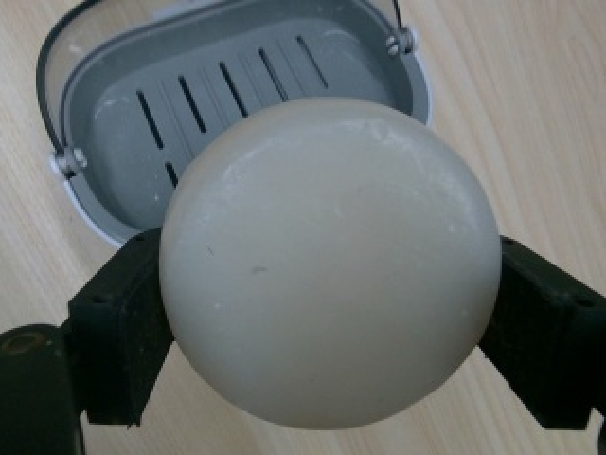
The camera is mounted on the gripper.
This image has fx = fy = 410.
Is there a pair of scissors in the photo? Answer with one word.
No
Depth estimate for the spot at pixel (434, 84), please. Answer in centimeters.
20.4
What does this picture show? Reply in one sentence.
A black gripper holds a smooth, round off-white object above a light wooden surface, with a grey slotted tray with a thin dark handle behind it.
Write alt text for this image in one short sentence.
A robot gripper grasps a round off-white object near a grey slotted tray.
